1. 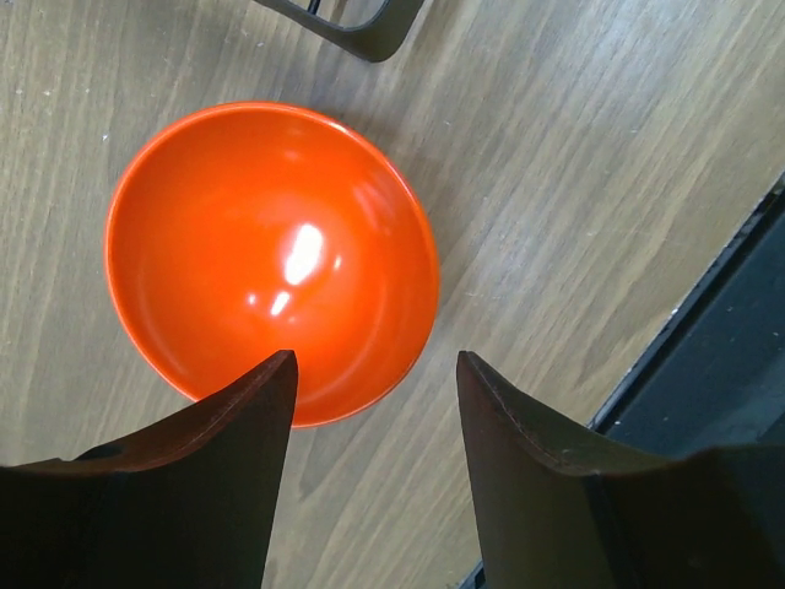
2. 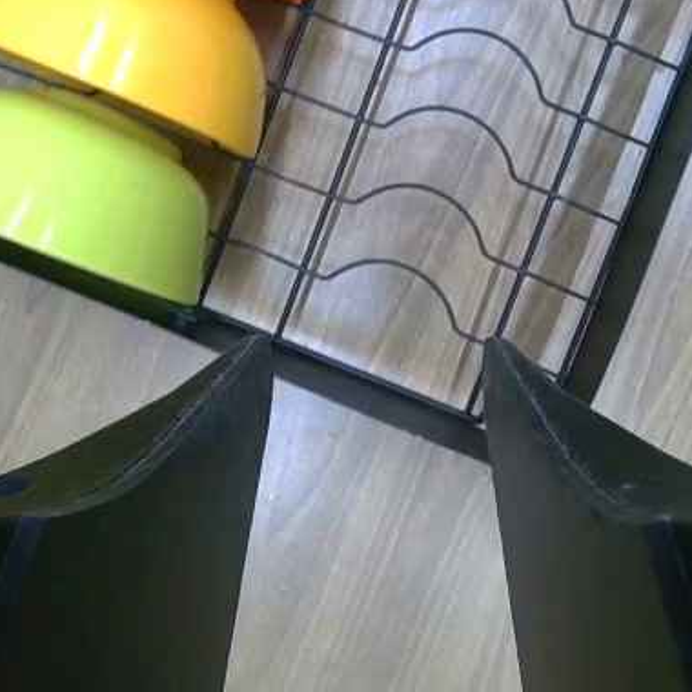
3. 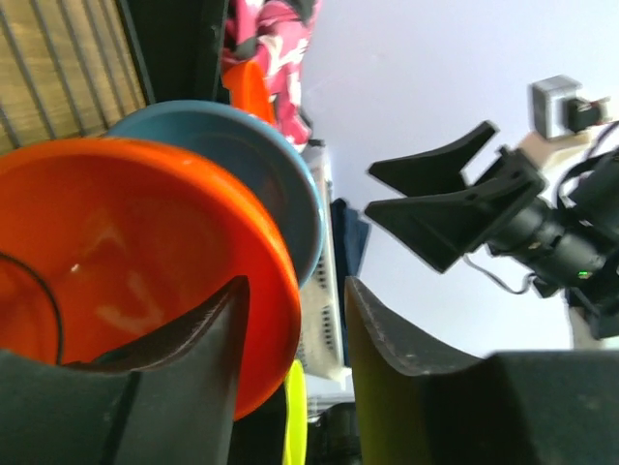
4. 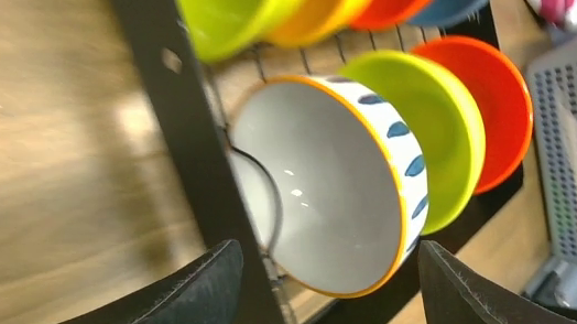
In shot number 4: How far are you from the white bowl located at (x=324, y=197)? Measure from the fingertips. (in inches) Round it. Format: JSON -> {"result_in": 3}
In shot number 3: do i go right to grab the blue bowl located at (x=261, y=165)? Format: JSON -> {"result": false}
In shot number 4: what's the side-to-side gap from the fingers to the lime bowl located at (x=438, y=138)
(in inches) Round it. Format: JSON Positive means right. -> {"right_in": 2}
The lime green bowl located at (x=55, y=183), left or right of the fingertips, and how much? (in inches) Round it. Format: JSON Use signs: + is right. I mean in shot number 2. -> {"right_in": -4}
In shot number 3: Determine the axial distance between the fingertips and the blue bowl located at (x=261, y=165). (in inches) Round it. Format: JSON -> {"result_in": 2}
